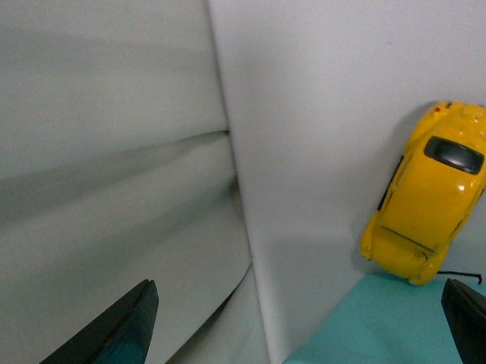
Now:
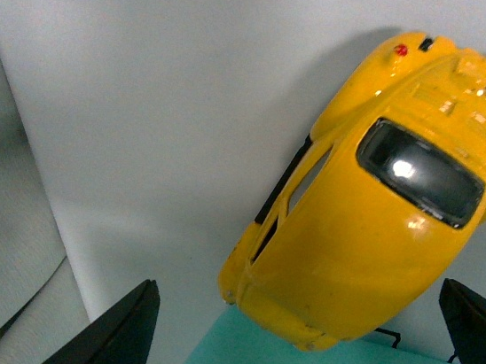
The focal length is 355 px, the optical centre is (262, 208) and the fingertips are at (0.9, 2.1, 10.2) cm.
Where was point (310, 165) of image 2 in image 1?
[404, 164]
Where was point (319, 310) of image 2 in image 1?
[418, 226]
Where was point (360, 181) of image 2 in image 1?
[428, 161]
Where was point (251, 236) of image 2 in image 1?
[377, 214]
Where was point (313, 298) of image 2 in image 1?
[414, 221]
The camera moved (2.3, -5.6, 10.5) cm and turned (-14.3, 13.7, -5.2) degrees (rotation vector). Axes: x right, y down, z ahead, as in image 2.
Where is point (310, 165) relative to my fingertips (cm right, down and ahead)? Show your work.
In image 1: (404, 164)
Lens distortion: small
With the camera's turn undone = (404, 164) rotated by (14.3, -13.7, 5.2) degrees = (325, 85)
Disparity in y = 85 - 165 = -80 px
Pixels from centre = 85 - 208 = -123 px
Depth = (focal length * move down - pixels from centre * move ahead) / disparity = (355 * (-5.6) - (-123) * 10.5) / (-80) = (-1988 - (-1291.5)) / (-80) = -696.5 / (-80) = 8.7 cm
Right of the camera = (x - centre x) * depth / focal length = (310 - 262) * 8.7 / 355 = 1.2 cm
Down from the camera = (y - centre y) * depth / focal length = (165 - 208) * 8.7 / 355 = -1.1 cm
Offset = (right, down, depth) - fingertips = (1.2, -1.1, 8.7) - (0.9, 2.1, 10.2) = (0.3, -3.2, -1.5) cm
Between the fingers? no
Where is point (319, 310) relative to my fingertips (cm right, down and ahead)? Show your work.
In image 1: (418, 226)
Lens distortion: small
With the camera's turn undone = (418, 226) rotated by (14.3, -13.7, 5.2) degrees = (328, 148)
Disparity in y = 148 - 310 = -162 px
Pixels from centre = 148 - 208 = -60 px
Depth = (focal length * move down - pixels from centre * move ahead) / disparity = (355 * (-5.6) - (-60) * 10.5) / (-162) = (-1988 - (-630)) / (-162) = -1358 / (-162) = 8.4 cm
Right of the camera = (x - centre x) * depth / focal length = (319 - 262) * 8.4 / 355 = 1.3 cm
Down from the camera = (y - centre y) * depth / focal length = (310 - 208) * 8.4 / 355 = 2.4 cm
Offset = (right, down, depth) - fingertips = (1.3, 2.4, 8.4) - (0.9, 2.1, 10.2) = (0.4, 0.3, -1.8) cm
Between the fingers? yes
